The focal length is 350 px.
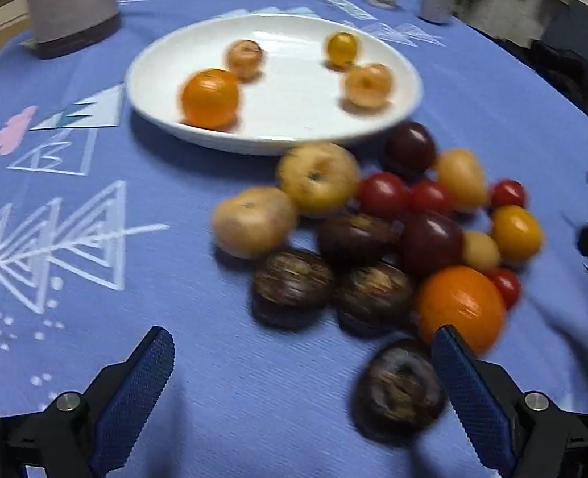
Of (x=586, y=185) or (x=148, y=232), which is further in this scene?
(x=586, y=185)

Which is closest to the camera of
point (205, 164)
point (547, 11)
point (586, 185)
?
point (205, 164)

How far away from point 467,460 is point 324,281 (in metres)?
0.113

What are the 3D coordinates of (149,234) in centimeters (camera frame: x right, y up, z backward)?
(-8.7, 0.3, -19.8)

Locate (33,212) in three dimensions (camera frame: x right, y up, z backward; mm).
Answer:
(-189, 18, -203)

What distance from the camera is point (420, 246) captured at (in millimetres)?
167

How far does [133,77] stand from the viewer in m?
0.250

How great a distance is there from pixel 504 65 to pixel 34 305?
2.038ft

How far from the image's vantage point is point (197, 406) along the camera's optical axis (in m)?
0.141

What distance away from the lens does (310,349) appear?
162 millimetres

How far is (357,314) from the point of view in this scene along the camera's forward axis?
15.9 cm

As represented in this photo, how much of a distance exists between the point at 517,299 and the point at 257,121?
0.220 m

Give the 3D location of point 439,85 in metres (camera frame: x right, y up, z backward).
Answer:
(0.163, 0.173, -0.342)

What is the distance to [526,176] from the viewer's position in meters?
0.257

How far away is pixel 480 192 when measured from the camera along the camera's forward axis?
0.202 m

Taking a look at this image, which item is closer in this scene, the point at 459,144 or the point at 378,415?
the point at 378,415

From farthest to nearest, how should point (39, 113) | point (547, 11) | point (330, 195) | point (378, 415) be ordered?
point (547, 11), point (39, 113), point (330, 195), point (378, 415)

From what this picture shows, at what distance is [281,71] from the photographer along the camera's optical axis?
0.316 meters

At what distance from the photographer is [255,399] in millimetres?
145

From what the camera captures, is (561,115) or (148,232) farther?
(561,115)

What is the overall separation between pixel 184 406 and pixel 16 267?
147mm

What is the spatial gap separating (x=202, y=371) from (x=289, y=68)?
0.291 meters

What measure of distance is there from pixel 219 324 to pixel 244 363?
24mm
